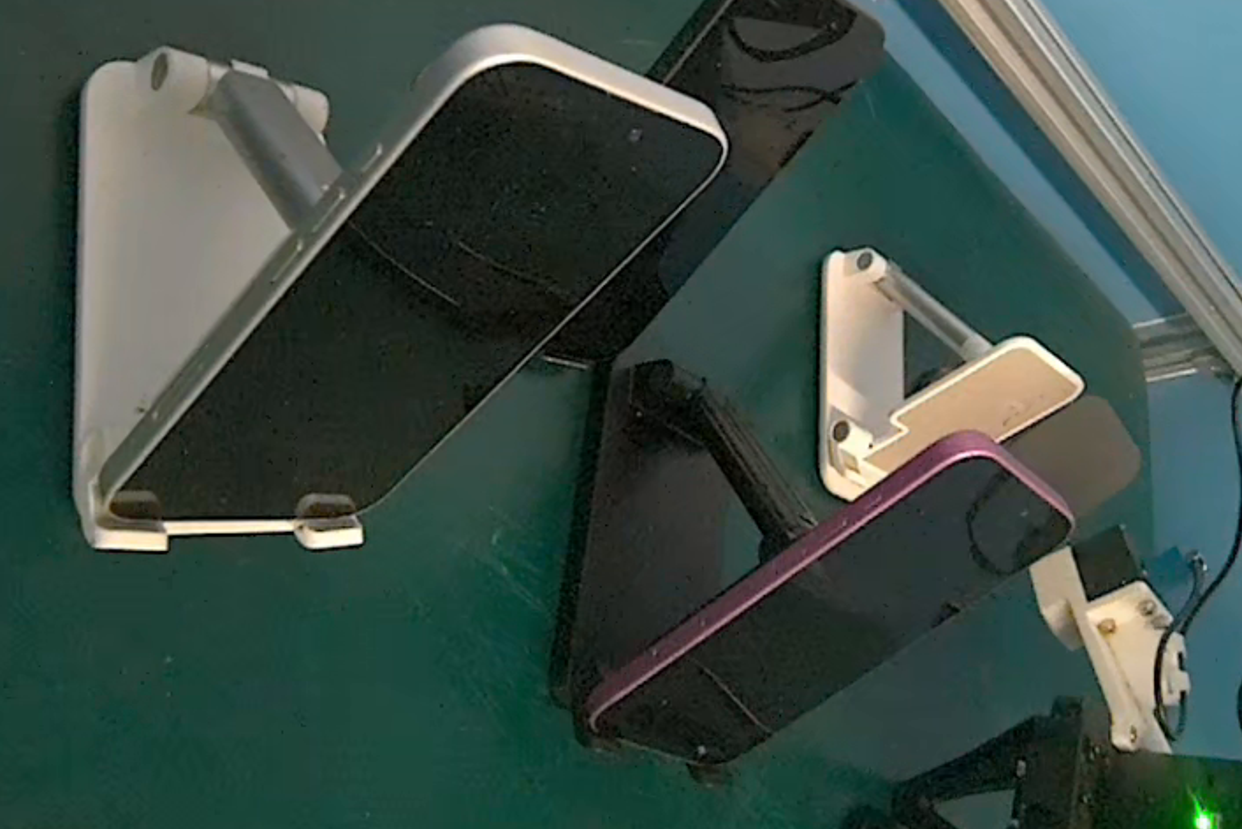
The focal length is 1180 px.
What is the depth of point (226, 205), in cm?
29.9
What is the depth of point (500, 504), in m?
0.365
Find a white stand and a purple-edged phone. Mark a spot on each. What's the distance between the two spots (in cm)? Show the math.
White stand: pixel (1010, 384), depth ≈ 48.9 cm
Purple-edged phone: pixel (964, 516), depth ≈ 32.5 cm
Gap in the image plane ≈ 5.2 cm
Depth gap = 48.9 - 32.5 = 16.4 cm
Straight-line distance = √(gap in the image plane² + depth gap²) = √(5.2² + 16.4²) = 17.2 cm
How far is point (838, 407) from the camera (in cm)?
50.9
